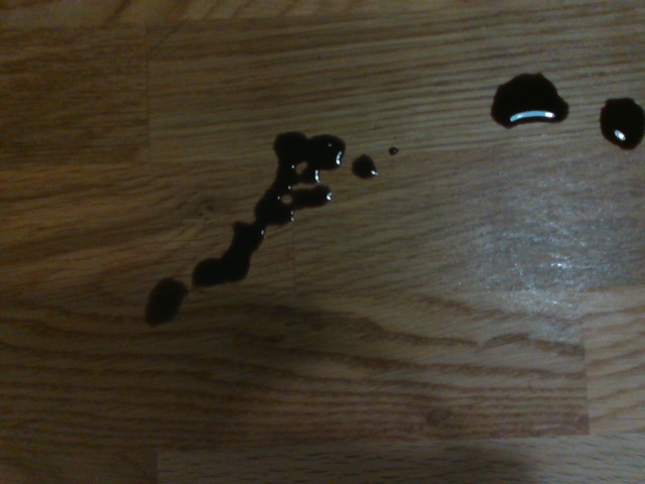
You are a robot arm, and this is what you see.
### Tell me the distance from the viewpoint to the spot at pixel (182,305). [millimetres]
approximately 206 millimetres

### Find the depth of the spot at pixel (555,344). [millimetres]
approximately 206 millimetres

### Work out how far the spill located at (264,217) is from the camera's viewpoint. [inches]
approximately 8.1 inches

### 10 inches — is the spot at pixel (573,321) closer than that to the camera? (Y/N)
Y

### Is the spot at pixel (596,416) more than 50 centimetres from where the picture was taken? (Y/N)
N

